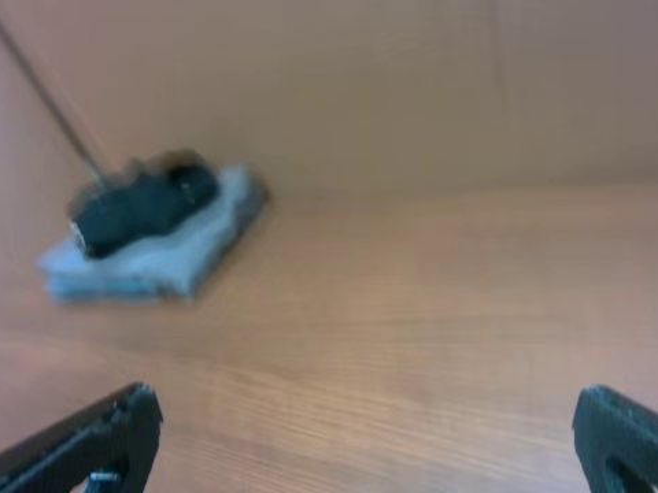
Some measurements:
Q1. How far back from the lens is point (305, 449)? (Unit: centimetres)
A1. 38.3 cm

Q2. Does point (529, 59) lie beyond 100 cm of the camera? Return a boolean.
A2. false

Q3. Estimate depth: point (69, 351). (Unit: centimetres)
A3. 63.1 cm

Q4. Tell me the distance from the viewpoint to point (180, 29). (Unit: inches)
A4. 26.8 in

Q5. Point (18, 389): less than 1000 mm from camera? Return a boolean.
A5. true

